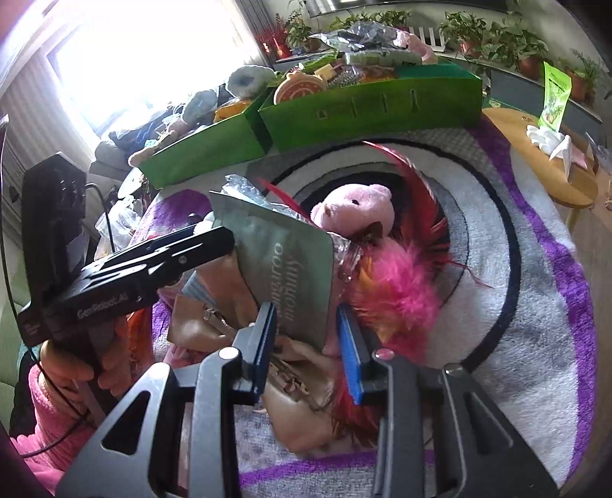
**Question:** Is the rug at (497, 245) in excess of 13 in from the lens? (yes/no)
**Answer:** no

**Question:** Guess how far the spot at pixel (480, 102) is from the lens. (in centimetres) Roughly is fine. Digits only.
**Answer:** 18

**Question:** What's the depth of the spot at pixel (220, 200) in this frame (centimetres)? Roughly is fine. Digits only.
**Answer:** 15

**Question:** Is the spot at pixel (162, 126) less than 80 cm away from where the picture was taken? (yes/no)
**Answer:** no

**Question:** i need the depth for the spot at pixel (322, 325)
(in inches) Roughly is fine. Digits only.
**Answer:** 4

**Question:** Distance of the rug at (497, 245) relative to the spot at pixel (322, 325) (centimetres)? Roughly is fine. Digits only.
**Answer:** 14

